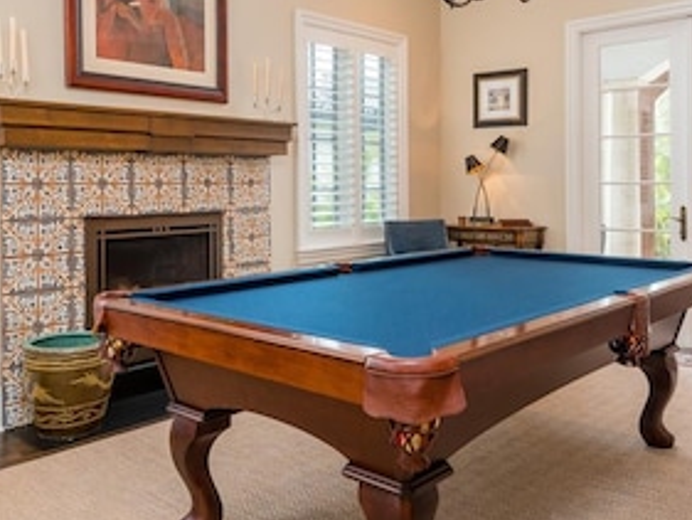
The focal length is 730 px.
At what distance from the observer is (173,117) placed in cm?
376

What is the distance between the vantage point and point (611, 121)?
17.0 ft

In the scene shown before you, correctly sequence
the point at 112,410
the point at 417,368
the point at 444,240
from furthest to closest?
the point at 444,240 → the point at 112,410 → the point at 417,368

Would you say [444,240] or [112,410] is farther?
[444,240]

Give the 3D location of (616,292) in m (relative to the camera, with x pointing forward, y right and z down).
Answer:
(2.51, 0.90, 0.09)

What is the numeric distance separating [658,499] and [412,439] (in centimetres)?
159

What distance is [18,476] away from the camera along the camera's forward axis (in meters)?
2.84

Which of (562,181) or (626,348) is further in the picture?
(562,181)

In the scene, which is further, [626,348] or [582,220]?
[582,220]

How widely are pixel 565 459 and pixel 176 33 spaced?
2883 mm

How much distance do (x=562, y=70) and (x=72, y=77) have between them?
11.3ft

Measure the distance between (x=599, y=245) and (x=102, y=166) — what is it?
349 cm

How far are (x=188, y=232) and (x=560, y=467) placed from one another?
2254 millimetres

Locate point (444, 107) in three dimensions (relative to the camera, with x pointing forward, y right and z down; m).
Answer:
(5.93, 0.80, -1.27)

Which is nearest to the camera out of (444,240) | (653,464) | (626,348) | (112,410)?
(626,348)

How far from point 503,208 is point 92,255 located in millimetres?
3251

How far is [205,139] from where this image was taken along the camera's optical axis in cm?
397

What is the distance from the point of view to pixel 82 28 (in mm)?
3497

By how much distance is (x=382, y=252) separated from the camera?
17.8 feet

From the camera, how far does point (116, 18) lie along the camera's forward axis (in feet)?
11.9

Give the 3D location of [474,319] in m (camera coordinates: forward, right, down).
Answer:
(2.09, 0.36, 0.16)

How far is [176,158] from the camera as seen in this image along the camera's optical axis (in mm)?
3965

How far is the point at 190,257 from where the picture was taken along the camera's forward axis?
4140 mm
